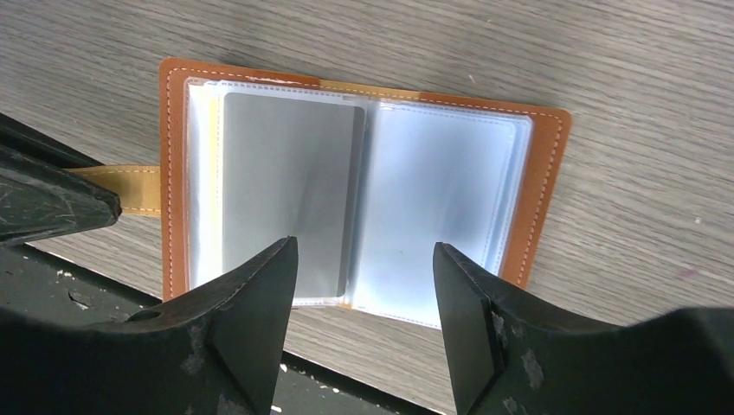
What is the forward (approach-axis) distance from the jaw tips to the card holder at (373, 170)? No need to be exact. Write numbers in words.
three centimetres
